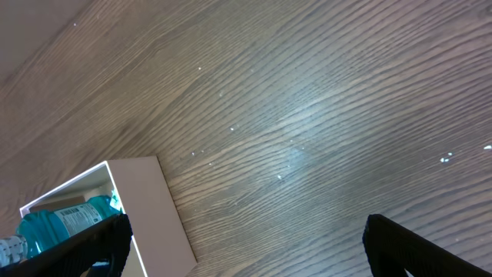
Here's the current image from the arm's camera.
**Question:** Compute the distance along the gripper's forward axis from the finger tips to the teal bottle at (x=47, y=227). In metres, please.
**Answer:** 0.181

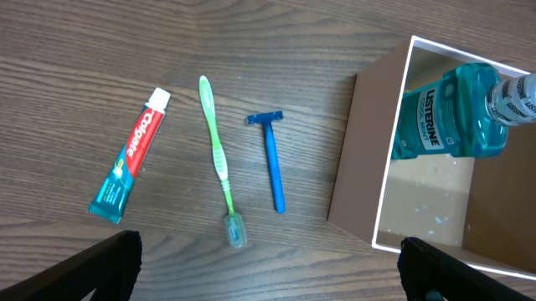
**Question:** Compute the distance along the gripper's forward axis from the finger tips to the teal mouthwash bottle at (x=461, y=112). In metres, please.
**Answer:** 0.128

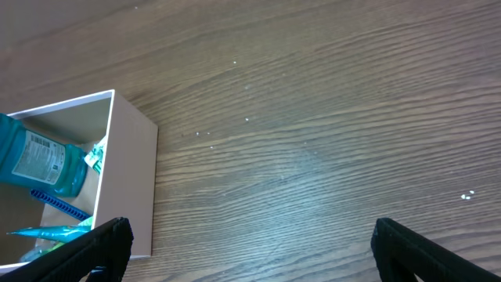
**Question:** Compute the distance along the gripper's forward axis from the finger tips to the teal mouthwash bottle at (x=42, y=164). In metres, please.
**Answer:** 0.208

